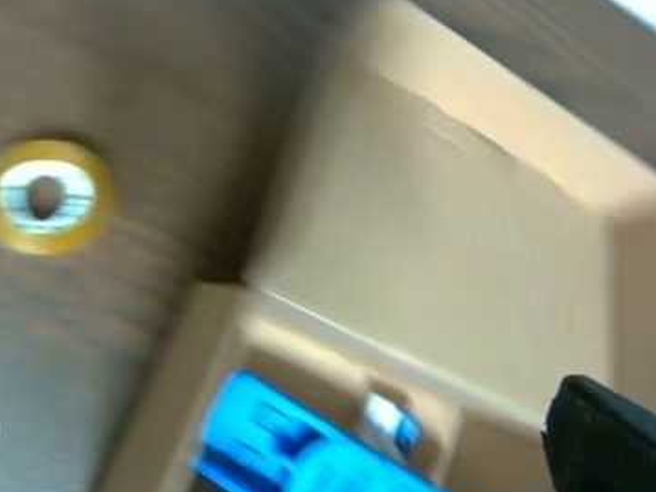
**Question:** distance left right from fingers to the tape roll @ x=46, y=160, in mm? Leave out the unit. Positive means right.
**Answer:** -102

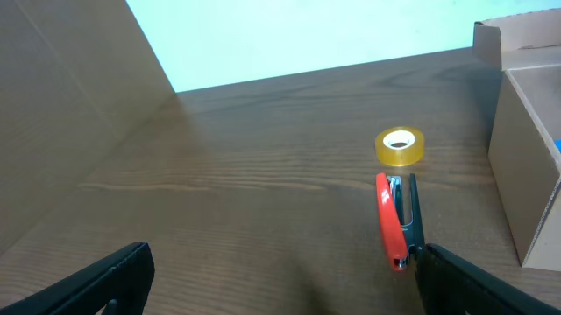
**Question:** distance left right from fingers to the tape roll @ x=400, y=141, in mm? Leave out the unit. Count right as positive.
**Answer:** 143

